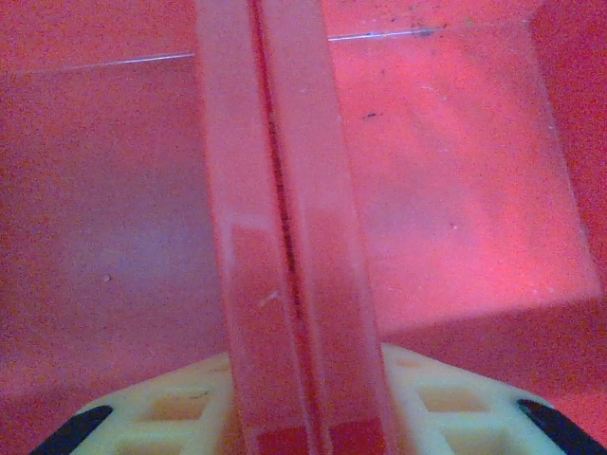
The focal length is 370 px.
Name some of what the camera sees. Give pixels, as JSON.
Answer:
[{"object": "dividing wall", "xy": [285, 237]}]

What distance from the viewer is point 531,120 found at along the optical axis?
13.9cm

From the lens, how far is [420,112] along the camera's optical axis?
137 millimetres

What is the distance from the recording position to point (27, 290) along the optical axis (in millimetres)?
122

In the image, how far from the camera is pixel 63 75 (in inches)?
5.22

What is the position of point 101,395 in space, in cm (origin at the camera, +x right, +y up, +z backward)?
(-6.6, -5.4, -11.7)

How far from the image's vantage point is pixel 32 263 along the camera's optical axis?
0.406 ft

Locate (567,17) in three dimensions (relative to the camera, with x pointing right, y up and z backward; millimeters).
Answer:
(91, 73, -127)

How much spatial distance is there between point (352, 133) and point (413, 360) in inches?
3.32

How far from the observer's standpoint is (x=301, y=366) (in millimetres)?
52

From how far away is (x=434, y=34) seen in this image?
140 mm

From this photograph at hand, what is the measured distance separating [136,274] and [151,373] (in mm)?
33

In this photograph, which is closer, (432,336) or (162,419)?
(162,419)

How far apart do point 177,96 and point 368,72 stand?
0.071m

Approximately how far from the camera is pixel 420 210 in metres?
0.132

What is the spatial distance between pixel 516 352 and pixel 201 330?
10.7cm

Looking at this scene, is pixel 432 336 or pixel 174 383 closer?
pixel 174 383
